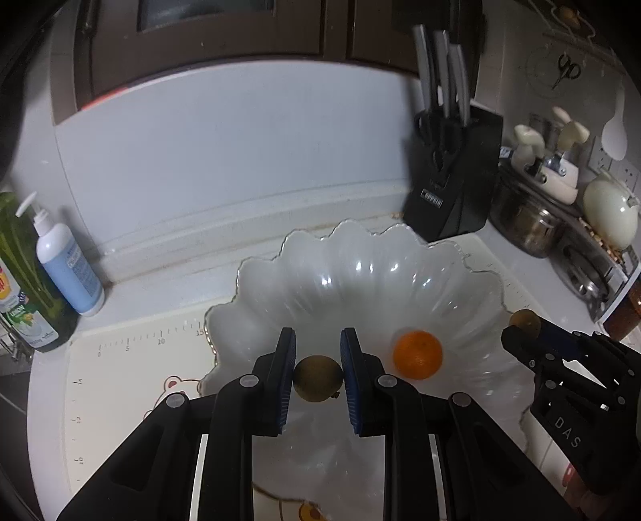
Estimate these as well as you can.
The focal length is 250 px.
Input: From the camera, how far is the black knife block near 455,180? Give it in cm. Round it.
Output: 30
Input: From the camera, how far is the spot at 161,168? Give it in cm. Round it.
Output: 24
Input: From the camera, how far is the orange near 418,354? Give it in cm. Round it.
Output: 19
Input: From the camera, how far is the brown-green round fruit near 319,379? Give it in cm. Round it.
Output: 10
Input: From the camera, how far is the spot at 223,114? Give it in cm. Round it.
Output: 23
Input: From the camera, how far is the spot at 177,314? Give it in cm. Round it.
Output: 25
